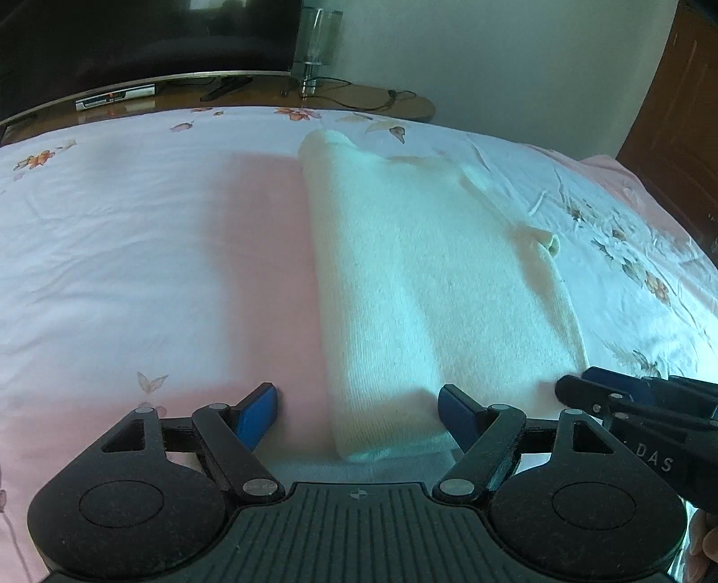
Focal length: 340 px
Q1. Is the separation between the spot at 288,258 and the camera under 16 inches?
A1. yes

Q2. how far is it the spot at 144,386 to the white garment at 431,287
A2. 6.5 inches

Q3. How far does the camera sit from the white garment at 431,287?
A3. 7.7 inches

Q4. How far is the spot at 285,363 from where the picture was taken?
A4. 6.4 inches

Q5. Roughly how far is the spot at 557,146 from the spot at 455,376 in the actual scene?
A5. 66.5 inches

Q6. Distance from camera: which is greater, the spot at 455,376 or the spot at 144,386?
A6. the spot at 455,376

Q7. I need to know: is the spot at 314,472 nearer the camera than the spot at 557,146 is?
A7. yes

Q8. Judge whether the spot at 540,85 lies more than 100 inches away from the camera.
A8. no

